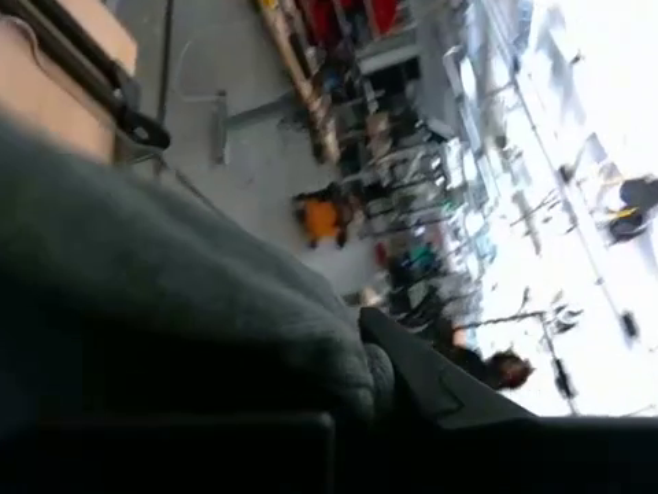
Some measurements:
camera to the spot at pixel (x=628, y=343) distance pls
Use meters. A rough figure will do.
3.7m
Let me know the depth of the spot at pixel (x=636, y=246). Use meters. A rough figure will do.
3.9m
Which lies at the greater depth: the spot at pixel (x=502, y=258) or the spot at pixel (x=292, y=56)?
the spot at pixel (x=502, y=258)
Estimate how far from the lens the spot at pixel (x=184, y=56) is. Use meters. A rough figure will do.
2.8m
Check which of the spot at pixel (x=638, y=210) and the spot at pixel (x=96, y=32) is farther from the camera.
the spot at pixel (x=638, y=210)
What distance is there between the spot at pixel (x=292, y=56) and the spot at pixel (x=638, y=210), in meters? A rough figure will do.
3.2m
